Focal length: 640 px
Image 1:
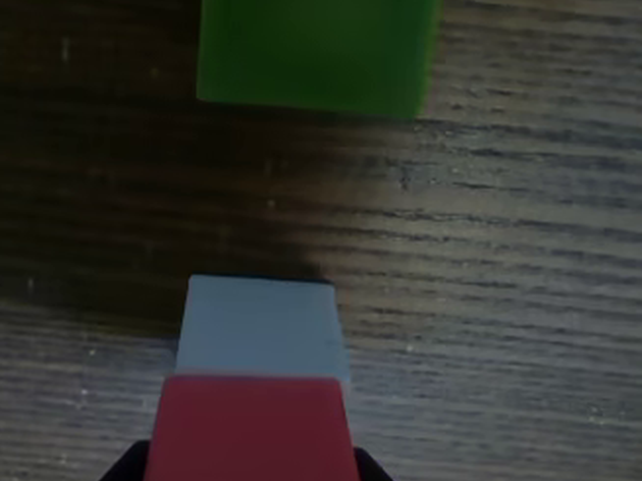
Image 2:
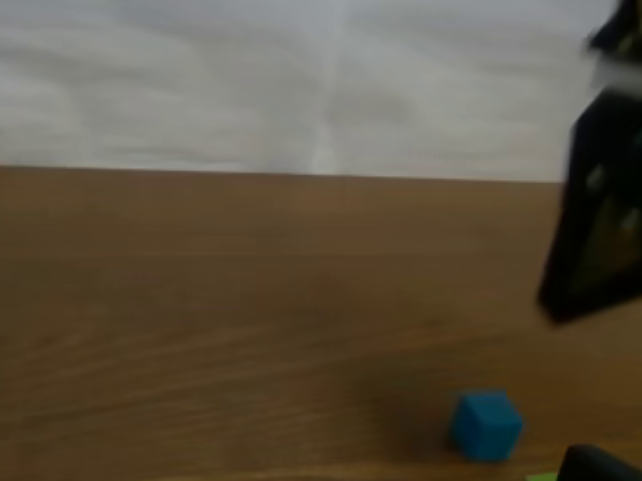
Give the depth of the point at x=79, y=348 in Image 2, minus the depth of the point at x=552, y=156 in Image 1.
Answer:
10.4 inches
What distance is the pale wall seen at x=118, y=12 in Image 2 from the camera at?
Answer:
21.6 inches
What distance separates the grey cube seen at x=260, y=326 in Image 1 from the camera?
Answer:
4.0 inches
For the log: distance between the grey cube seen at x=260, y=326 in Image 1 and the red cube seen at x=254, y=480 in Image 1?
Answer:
1.2 inches
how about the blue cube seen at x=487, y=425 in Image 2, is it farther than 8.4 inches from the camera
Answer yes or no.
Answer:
yes
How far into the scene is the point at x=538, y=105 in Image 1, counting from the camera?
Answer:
4.1 inches
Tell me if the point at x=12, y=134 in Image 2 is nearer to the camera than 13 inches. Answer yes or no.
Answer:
no
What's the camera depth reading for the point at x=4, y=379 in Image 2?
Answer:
13.2 inches
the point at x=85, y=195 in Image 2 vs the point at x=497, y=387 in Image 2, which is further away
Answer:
the point at x=85, y=195 in Image 2
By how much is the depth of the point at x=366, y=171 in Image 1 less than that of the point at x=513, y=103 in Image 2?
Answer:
24.6 inches
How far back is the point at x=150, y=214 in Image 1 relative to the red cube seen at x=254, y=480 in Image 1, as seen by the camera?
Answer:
1.2 inches
